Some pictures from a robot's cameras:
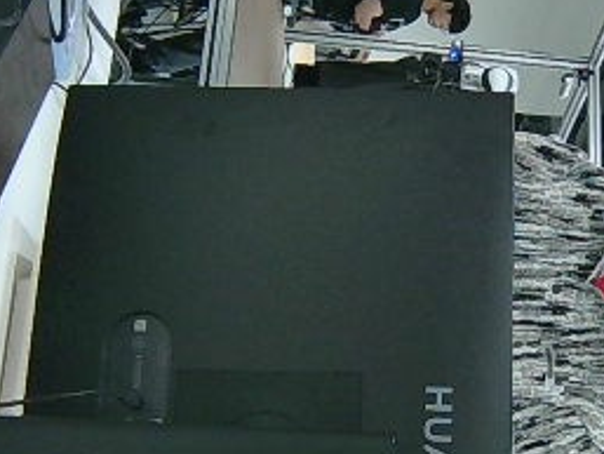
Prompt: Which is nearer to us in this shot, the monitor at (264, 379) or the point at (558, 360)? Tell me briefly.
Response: The monitor at (264, 379), by the look of it.

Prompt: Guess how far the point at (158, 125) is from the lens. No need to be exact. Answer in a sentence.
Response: Its depth is about 78 cm.

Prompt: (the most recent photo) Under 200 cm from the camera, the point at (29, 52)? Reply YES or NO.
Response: YES.

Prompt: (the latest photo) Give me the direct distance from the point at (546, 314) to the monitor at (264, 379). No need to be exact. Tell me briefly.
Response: approx 110 cm

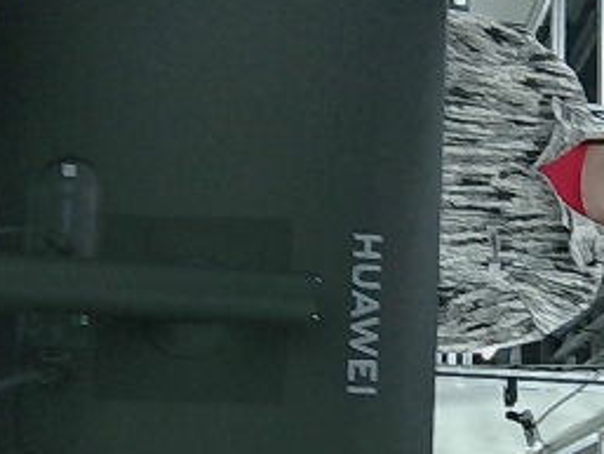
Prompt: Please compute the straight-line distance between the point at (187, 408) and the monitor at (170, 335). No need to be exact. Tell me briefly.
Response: Looks like 5 cm.

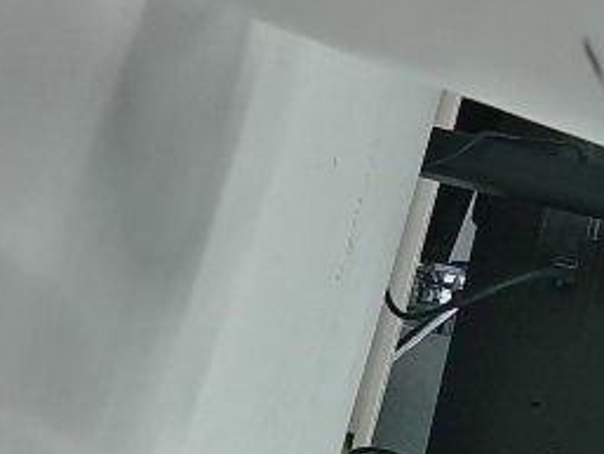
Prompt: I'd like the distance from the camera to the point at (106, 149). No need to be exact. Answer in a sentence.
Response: The depth is 22 cm.

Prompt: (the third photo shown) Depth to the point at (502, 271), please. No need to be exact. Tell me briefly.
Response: Roughly 78 cm.

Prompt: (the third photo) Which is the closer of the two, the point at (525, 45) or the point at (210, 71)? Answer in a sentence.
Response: The point at (525, 45) is closer.

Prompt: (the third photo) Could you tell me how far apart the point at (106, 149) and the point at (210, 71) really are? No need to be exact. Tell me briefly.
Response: Straight line: 5 cm.

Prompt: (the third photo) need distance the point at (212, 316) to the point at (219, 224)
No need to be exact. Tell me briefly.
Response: Approximately 3 cm.

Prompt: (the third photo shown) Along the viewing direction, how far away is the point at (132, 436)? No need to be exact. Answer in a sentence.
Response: Its depth is about 27 cm.

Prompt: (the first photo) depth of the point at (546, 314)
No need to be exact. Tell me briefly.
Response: 173 cm, roughly.

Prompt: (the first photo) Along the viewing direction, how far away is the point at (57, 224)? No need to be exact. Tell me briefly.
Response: About 77 cm from the camera.

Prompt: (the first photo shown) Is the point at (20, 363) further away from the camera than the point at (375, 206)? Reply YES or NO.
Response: YES.

